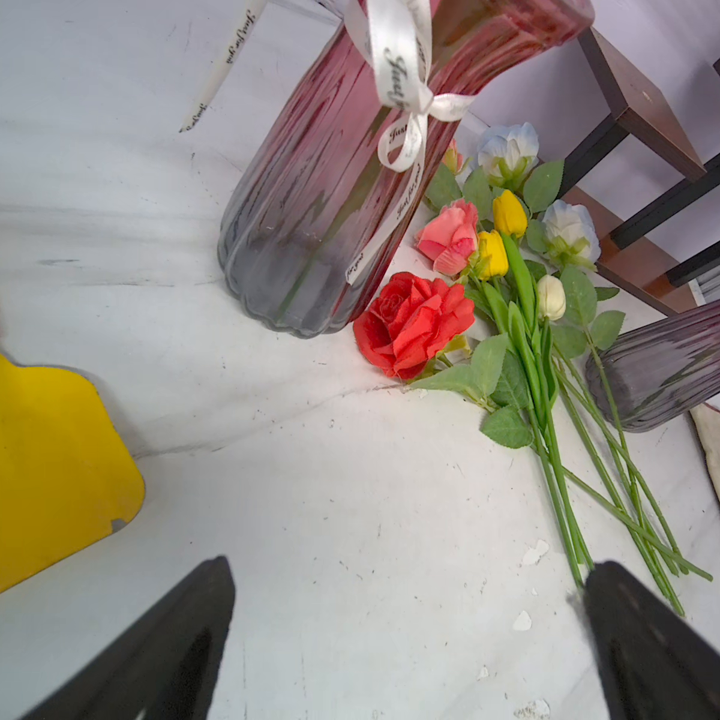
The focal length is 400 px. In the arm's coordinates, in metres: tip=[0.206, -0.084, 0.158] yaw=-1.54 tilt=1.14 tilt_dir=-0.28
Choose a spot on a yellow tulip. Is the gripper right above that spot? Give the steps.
Yellow tulip: pixel (510, 221)
Spot straight below the gripper: (253, 613)
Offset right in the image ≈ 0.179 m
Offset up in the image ≈ 0.331 m
Image right, in the arm's axes = (cos(yaw), sin(yaw)) = (cos(-1.54), sin(-1.54)) = (0.031, -1.000)
Image up, in the arm's axes = (-sin(yaw), cos(yaw)) = (1.000, 0.031)
Move = offset right × image right + offset up × image up = 0.179 × (0.031, -1.000) + 0.331 × (1.000, 0.031) = (0.337, -0.169) m
Target = tip + move = (0.206, -0.084) + (0.337, -0.169) = (0.543, -0.253) m
Distance to move = √(0.337² + (-0.169)²) = 0.377 m
Lined up (within 0.02 m)? 0.377 ≥ 0.02, so no
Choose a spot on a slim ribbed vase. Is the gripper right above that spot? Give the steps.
Slim ribbed vase: pixel (671, 363)
Spot straight below the gripper: (253, 613)
Offset right in the image ≈ 0.331 m
Offset up in the image ≈ 0.197 m
Image right, in the arm's axes = (cos(yaw), sin(yaw)) = (cos(-1.54), sin(-1.54)) = (0.031, -1.000)
Image up, in the arm's axes = (-sin(yaw), cos(yaw)) = (1.000, 0.031)
Move = offset right × image right + offset up × image up = 0.331 × (0.031, -1.000) + 0.197 × (1.000, 0.031) = (0.207, -0.325) m
Target = tip + move = (0.206, -0.084) + (0.207, -0.325) = (0.413, -0.409) m
Distance to move = √(0.207² + (-0.325)²) = 0.385 m
Lined up (within 0.02 m)? 0.385 ≥ 0.02, so no
